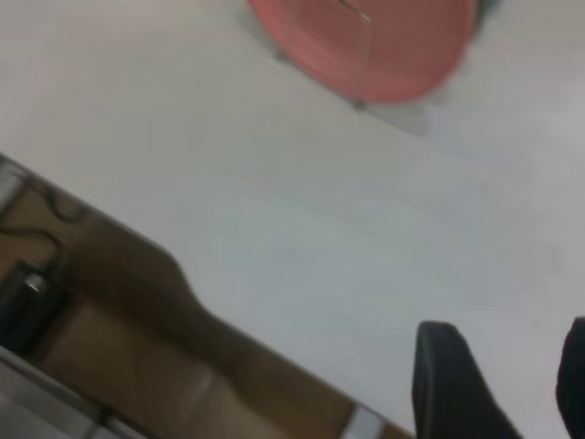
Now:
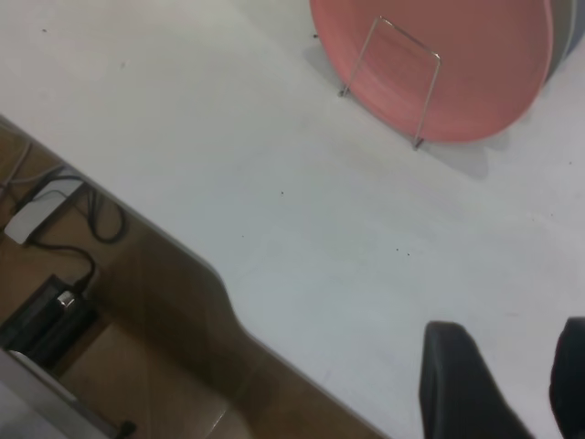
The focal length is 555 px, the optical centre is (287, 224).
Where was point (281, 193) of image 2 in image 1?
[228, 169]
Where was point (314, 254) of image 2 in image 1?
[266, 227]
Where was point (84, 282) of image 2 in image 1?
[51, 264]
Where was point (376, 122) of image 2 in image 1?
[316, 87]
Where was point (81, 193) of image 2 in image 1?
hidden
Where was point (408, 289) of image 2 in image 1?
[359, 252]
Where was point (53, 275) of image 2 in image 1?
[19, 260]
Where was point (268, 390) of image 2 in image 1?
[248, 349]
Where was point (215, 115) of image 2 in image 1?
[152, 95]
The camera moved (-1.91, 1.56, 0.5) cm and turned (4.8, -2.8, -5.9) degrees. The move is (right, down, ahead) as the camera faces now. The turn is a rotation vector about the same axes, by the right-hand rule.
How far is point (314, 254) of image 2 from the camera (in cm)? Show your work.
Match in image 1: (266, 227)
Lens distortion: small
Corrected for the turn = (266, 227) rotated by (-4.8, 2.8, 5.9) degrees = (290, 273)
Disparity in x = 290 - 314 = -24 px
Pixels from centre = 290 - 287 = 3 px
Depth = (focal length * move right - pixels from centre * move ahead) / disparity = (555 * (-1.91) - 3 * 0.5) / (-24) = (-1060.05 - 1.5) / (-24) = -1061.55 / (-24) = 44.2 cm
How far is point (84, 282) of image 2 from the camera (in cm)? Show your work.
Match in image 1: (51, 264)
Lens distortion: small
Corrected for the turn = (51, 264) rotated by (-4.8, 2.8, 5.9) degrees = (76, 287)
Disparity in x = 76 - 84 = -8 px, too small to triangulate
Estimated depth ~ 128.6 cm
